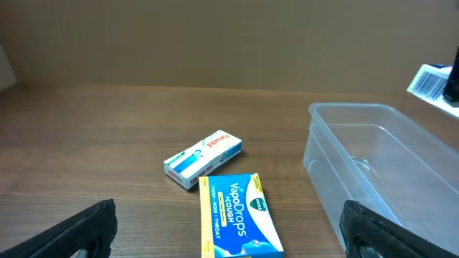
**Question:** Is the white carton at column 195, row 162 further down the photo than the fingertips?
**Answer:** no

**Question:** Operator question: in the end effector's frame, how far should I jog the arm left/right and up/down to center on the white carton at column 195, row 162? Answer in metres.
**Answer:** 0.048 left, 0.114 down

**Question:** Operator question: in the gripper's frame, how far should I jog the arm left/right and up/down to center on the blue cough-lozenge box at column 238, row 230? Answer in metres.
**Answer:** 0.010 right, 0.128 down

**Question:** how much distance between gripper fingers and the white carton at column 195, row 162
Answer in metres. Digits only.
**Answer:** 0.238

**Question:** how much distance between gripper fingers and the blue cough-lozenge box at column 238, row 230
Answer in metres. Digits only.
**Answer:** 0.162

